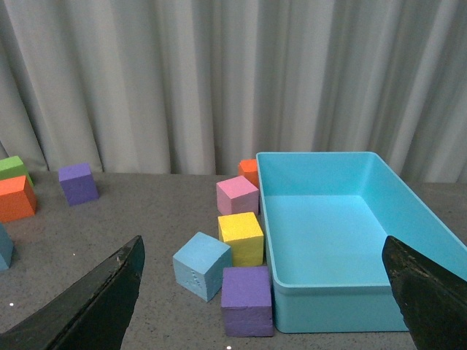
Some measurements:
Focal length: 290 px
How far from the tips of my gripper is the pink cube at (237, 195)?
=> 42.4 cm, roughly.
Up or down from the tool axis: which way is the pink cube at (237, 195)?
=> To aim directly at the pink cube at (237, 195), the end effector must shift, in its own frame, down.
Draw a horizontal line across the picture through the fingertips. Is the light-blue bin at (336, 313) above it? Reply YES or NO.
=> NO.
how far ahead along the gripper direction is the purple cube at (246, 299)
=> Roughly 14.7 cm.
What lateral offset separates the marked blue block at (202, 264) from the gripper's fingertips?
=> From here, 5.1 cm left.
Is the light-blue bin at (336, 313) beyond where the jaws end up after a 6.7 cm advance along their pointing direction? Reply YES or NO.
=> YES.
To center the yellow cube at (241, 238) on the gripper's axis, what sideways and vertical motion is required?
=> To line the gripper up with the yellow cube at (241, 238) in its own frame, it should move 0.3 cm right and 22.2 cm down.
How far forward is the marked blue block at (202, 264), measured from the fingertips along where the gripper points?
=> Around 20.5 cm forward.
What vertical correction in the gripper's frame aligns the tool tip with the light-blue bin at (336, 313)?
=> Shift 23.4 cm down.
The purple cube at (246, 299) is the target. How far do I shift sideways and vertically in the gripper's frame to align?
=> It's 0.6 cm right and 22.3 cm down in the gripper's frame.
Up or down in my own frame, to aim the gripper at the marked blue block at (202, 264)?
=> Go down.
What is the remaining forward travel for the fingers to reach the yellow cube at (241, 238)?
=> That'd be 25.2 cm.
